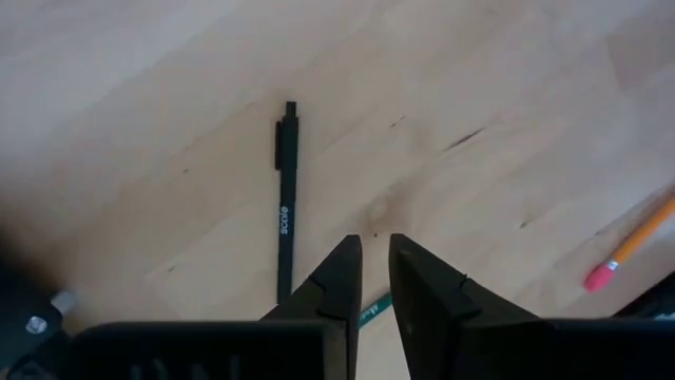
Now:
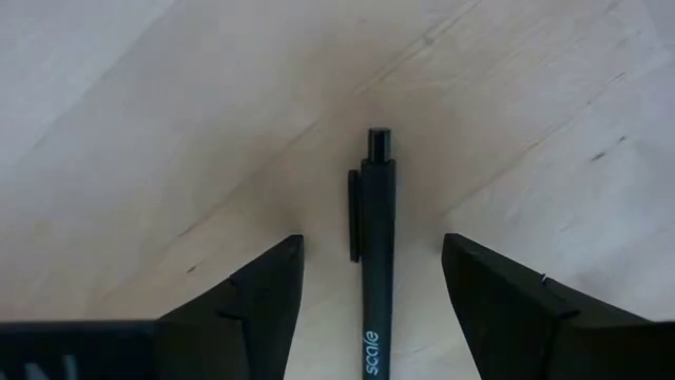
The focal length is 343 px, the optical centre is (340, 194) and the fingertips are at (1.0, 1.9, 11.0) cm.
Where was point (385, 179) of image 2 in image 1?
[294, 128]
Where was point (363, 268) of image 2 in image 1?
[281, 175]
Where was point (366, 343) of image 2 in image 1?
[281, 215]
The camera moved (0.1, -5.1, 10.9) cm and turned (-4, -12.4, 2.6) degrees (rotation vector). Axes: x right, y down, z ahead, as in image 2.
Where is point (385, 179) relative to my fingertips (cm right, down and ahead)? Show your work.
Match in image 1: (294, 128)
Lens distortion: small
Corrected for the turn = (294, 128) rotated by (4, 12.4, -2.6) degrees = (365, 104)
Disparity in y = 104 - 179 = -75 px
Pixels from centre = 104 - 194 = -90 px
Depth = (focal length * move down - pixels from centre * move ahead) / disparity = (343 * (-5.1) - (-90) * 10.9) / (-75) = (-1749.3 - (-981)) / (-75) = -768.3 / (-75) = 10.2 cm
Right of the camera = (x - centre x) * depth / focal length = (385 - 340) * 10.2 / 343 = 1.3 cm
Down from the camera = (y - centre y) * depth / focal length = (179 - 194) * 10.2 / 343 = -0.4 cm
From the fingertips = (right, down, depth) - fingertips = (1.3, -0.4, 10.2) - (1.0, 1.9, 11.0) = (0.3, -2.3, -0.8) cm
Between the fingers? no
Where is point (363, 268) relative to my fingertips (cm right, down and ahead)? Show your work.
Match in image 1: (281, 175)
Lens distortion: small
Corrected for the turn = (281, 175) rotated by (4, 12.4, -2.6) degrees = (354, 152)
Disparity in y = 152 - 268 = -116 px
Pixels from centre = 152 - 194 = -42 px
Depth = (focal length * move down - pixels from centre * move ahead) / disparity = (343 * (-5.1) - (-42) * 10.9) / (-116) = (-1749.3 - (-457.8)) / (-116) = -1291.5 / (-116) = 11.1 cm
Right of the camera = (x - centre x) * depth / focal length = (363 - 340) * 11.1 / 343 = 0.7 cm
Down from the camera = (y - centre y) * depth / focal length = (268 - 194) * 11.1 / 343 = 2.4 cm
From the fingertips = (right, down, depth) - fingertips = (0.7, 2.4, 11.1) - (1.0, 1.9, 11.0) = (-0.3, 0.5, 0.1) cm
Between the fingers? yes
